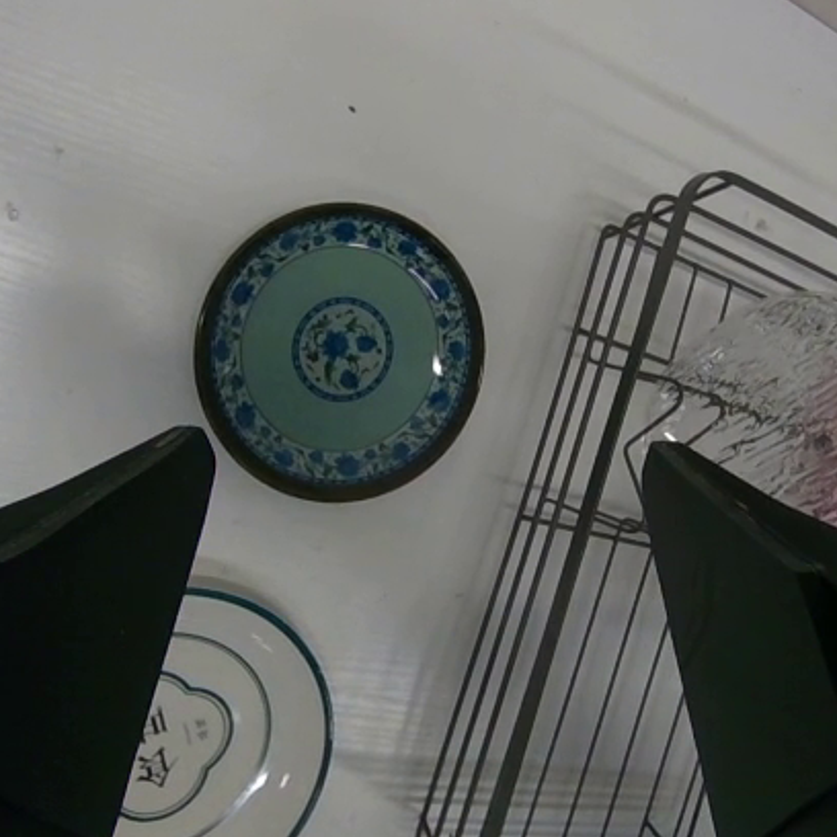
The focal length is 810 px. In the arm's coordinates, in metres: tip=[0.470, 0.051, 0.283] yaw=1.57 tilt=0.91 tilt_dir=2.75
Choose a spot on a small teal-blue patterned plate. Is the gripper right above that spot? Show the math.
Small teal-blue patterned plate: pixel (339, 337)
Spot straight below the gripper: (204, 364)
Error right in the image ≈ 0.069 m
Error up in the image ≈ 0.012 m
Image right, in the arm's axes = (cos(yaw), sin(yaw)) = (cos(1.57), sin(1.57)) = (0.001, 1.000)
Image up, in the arm's axes = (-sin(yaw), cos(yaw)) = (-1.000, 0.001)
Move = error right · image right + error up · image up = 0.069 · (0.001, 1.000) + 0.012 · (-1.000, 0.001) = (-0.012, 0.069) m
Target = tip + move = (0.470, 0.051) + (-0.012, 0.069) = (0.458, 0.120) m
Length of the move = √((-0.012)² + 0.069²) = 0.070 m
Lined up (within 0.02 m)? 0.070 ≥ 0.02, so no
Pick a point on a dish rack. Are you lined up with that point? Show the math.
Dish rack: pixel (567, 747)
Spot straight below the gripper: (204, 364)
Error right in the image ≈ 0.219 m
Error up in the image ≈ -0.249 m
Image right, in the arm's axes = (cos(yaw), sin(yaw)) = (cos(1.57), sin(1.57)) = (0.001, 1.000)
Image up, in the arm's axes = (-sin(yaw), cos(yaw)) = (-1.000, 0.001)
Move = error right · image right + error up · image up = 0.219 · (0.001, 1.000) + (-0.249) · (-1.000, 0.001) = (0.249, 0.219) m
Target = tip + move = (0.470, 0.051) + (0.249, 0.219) = (0.719, 0.270) m
Length of the move = √(0.249² + 0.219²) = 0.332 m
Lined up (within 0.02 m)? 0.332 ≥ 0.02, so no
